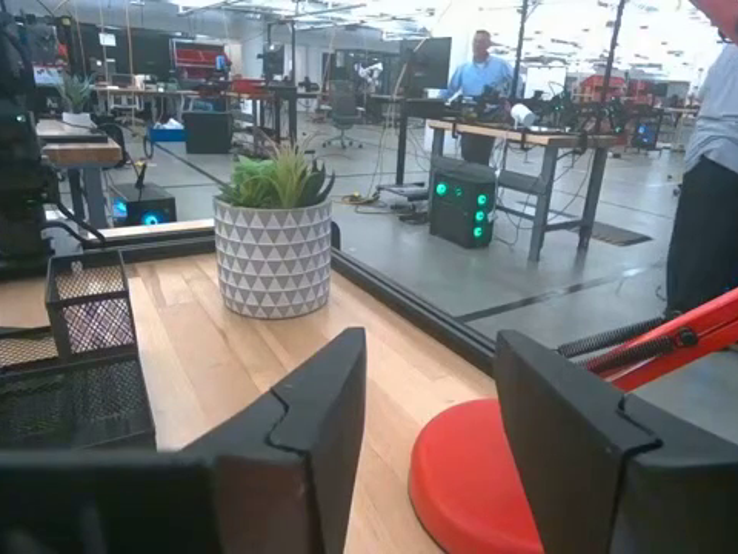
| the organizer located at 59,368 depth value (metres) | 0.34 |
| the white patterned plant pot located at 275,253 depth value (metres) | 0.52 |
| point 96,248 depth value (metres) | 0.70 |
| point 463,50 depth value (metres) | 3.59 |
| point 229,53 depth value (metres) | 4.33 |
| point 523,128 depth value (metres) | 2.97 |
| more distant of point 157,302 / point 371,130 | point 371,130 |
